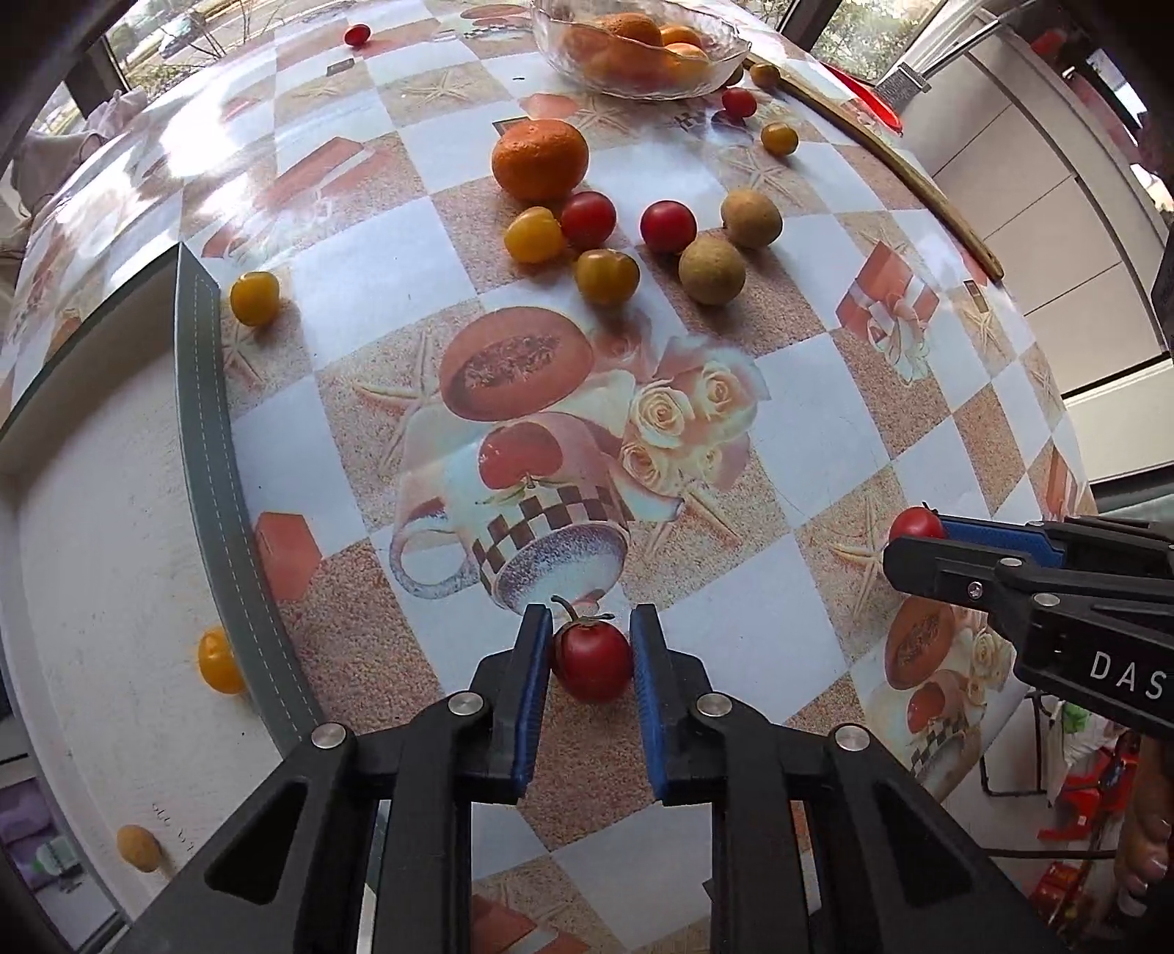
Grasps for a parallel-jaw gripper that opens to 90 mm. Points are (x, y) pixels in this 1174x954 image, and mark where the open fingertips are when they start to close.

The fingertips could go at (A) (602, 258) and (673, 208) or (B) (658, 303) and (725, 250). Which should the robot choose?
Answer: B

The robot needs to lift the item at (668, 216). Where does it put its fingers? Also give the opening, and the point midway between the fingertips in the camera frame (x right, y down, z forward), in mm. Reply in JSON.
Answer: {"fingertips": [[624, 202], [748, 332]], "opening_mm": 75, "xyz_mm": [36, -93, 156]}

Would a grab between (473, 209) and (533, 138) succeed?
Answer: Yes

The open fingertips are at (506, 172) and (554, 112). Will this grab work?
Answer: No

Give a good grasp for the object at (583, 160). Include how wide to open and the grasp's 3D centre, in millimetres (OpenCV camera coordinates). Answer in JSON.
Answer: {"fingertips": [[467, 177], [610, 183]], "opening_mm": 59, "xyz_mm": [-21, -133, 150]}

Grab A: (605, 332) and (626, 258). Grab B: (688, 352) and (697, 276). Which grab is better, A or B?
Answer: A

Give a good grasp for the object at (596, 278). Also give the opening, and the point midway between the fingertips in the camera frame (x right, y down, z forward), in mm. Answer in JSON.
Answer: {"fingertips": [[545, 288], [657, 297]], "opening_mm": 41, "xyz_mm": [4, -75, 149]}

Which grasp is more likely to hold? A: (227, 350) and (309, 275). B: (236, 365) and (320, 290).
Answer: A

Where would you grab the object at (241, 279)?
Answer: [[226, 347], [302, 268]]

